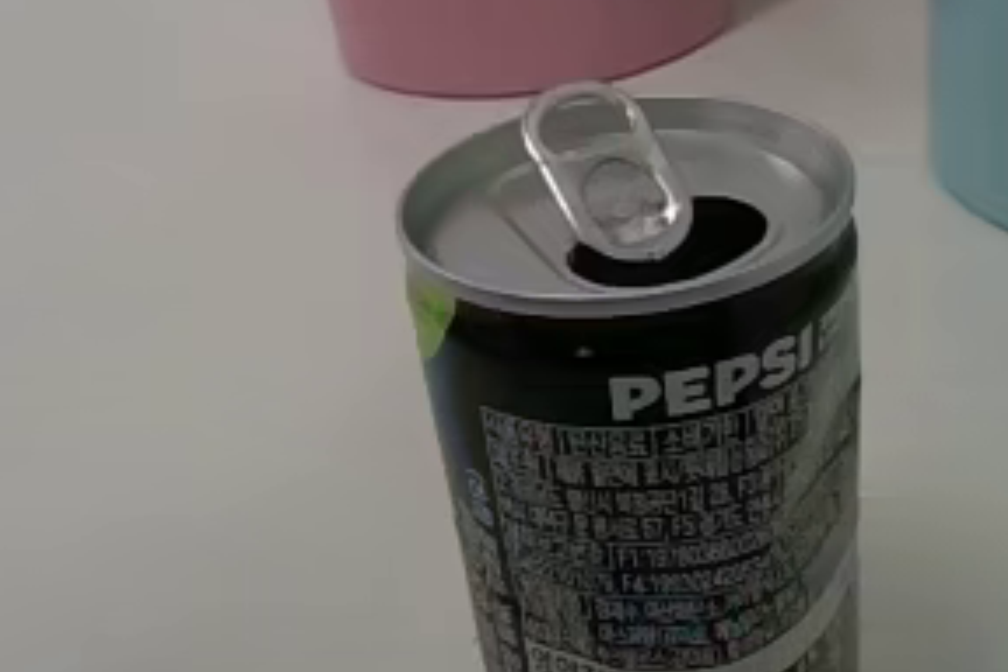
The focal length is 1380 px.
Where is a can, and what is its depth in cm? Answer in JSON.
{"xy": [645, 533], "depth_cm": 15.1}
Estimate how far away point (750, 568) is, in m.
0.16
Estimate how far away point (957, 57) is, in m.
0.35
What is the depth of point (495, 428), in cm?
15.0
